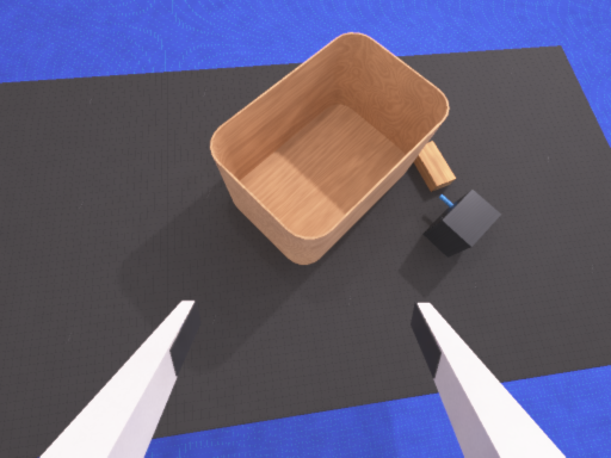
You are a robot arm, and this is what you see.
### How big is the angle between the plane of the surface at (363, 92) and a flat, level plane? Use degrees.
90

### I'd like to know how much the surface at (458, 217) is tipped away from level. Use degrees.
0

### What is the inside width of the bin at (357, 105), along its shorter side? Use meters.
0.16

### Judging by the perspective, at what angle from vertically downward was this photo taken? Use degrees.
18

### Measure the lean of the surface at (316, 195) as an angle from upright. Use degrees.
90

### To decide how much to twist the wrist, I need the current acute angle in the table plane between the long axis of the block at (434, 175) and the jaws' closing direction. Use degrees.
66

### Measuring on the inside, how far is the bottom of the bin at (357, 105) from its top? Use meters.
0.13

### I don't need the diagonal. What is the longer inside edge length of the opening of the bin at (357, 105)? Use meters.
0.25

